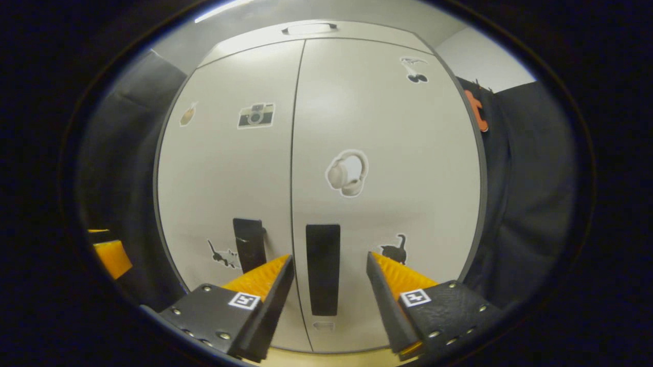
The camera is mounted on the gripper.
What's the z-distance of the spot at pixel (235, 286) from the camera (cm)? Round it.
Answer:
7
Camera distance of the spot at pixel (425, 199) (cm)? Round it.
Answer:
16
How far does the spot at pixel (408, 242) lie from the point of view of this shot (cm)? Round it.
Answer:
15
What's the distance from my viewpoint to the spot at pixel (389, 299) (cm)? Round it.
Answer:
6
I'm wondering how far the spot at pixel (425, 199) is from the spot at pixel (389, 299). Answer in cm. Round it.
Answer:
13
